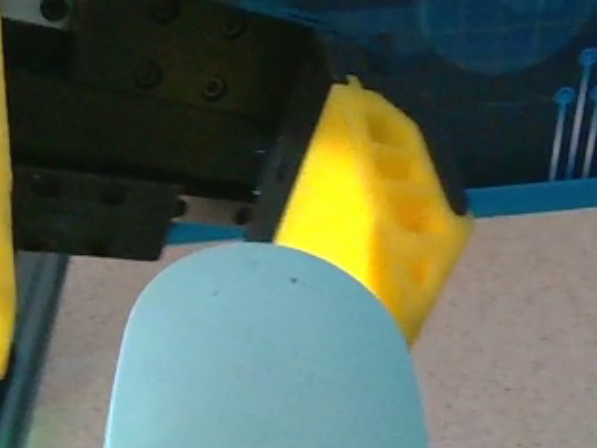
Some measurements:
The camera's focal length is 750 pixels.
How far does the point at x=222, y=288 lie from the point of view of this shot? 10.1 cm
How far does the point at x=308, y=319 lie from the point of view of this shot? 10.0 cm
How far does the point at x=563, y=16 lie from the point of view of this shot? 73.9 cm
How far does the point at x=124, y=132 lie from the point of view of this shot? 17.2 cm
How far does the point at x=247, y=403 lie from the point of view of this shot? 8.9 cm
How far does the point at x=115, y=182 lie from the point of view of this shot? 17.4 cm
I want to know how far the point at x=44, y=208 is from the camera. 17.2 cm
